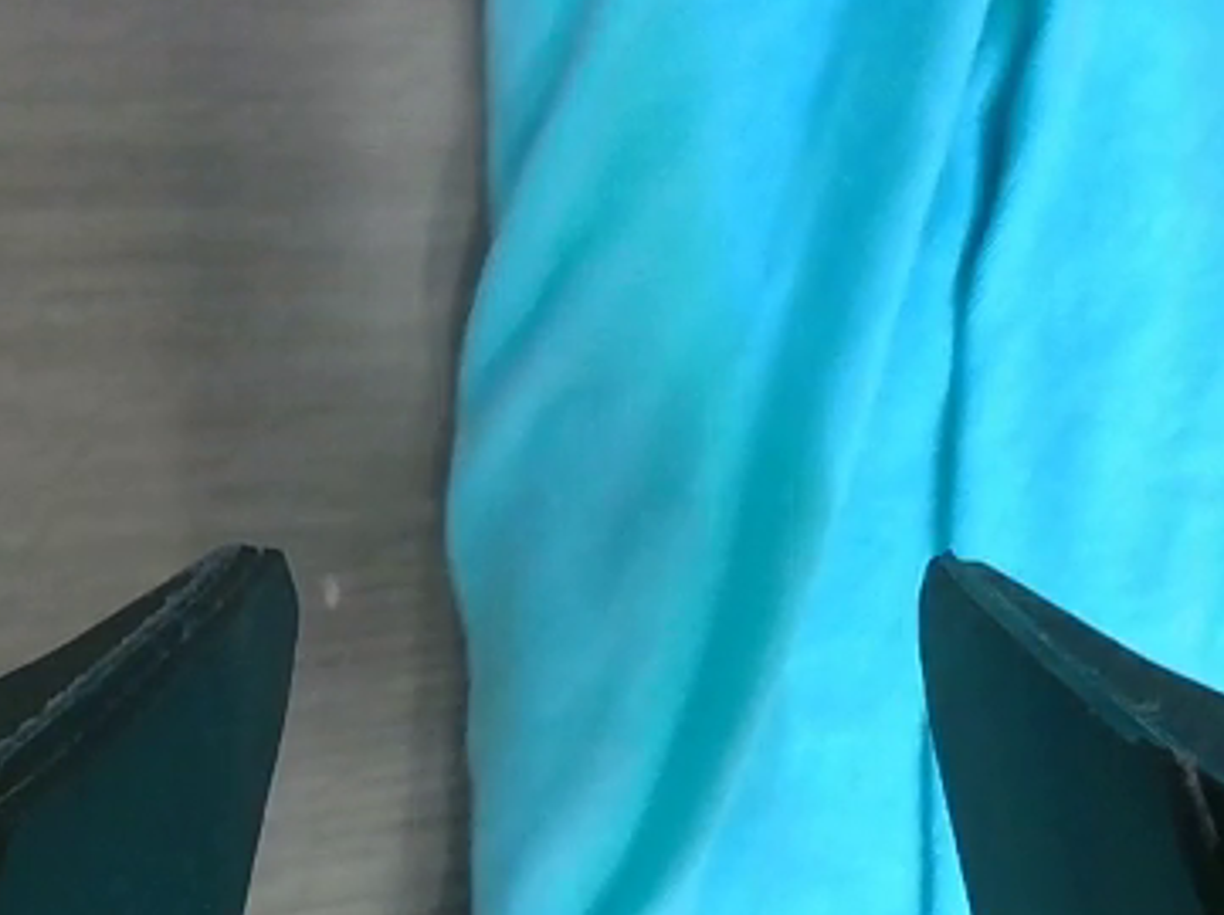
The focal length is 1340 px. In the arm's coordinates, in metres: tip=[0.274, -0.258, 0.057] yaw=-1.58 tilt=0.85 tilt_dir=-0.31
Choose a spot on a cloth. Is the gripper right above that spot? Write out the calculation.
Cloth: pixel (903, 286)
Spot straight below the gripper: (527, 544)
Error right in the picture ≈ 0.056 m
Error up in the picture ≈ 0.035 m
Picture right, in the arm's axes = (cos(yaw), sin(yaw)) = (cos(-1.58), sin(-1.58)) = (-0.009, -1.000)
Picture up, in the arm's axes = (-sin(yaw), cos(yaw)) = (1.000, -0.009)
Move = error right × picture right + error up × picture up = 0.056 × (-0.009, -1.000) + 0.035 × (1.000, -0.009) = (0.034, -0.056) m
Target = tip + move = (0.274, -0.258) + (0.034, -0.056) = (0.308, -0.314) m
Length of the move = √(0.034² + (-0.056)²) = 0.066 m
Lined up (within 0.02 m)? 0.066 ≥ 0.02, so no
